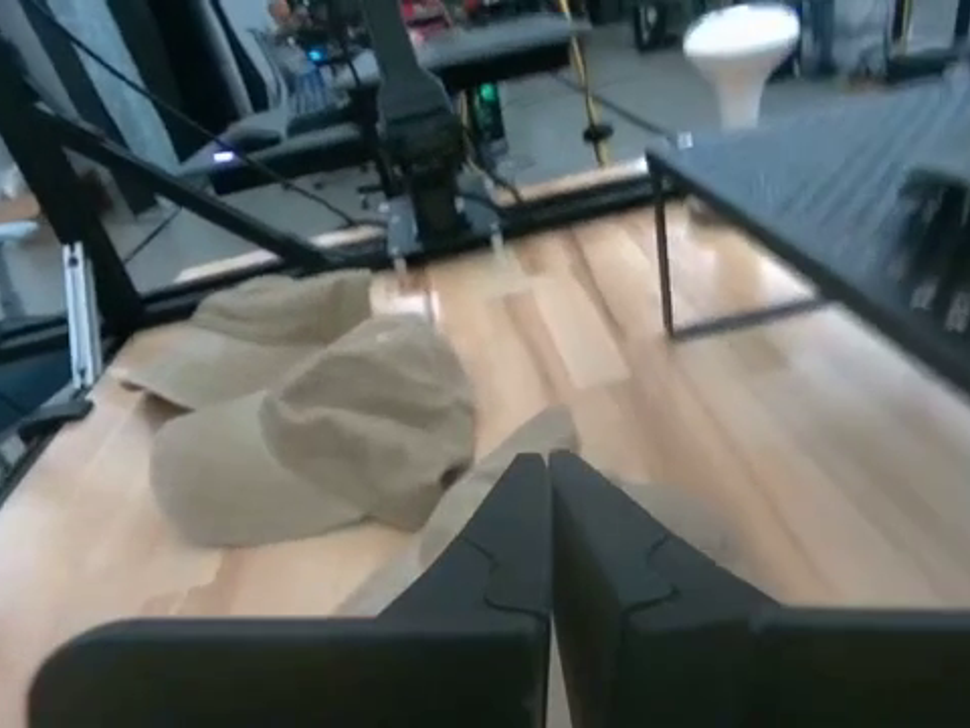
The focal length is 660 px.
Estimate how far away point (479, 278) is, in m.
0.65
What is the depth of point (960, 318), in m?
0.20
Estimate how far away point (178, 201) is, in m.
0.66
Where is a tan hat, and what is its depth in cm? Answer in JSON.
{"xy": [334, 451], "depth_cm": 37.3}
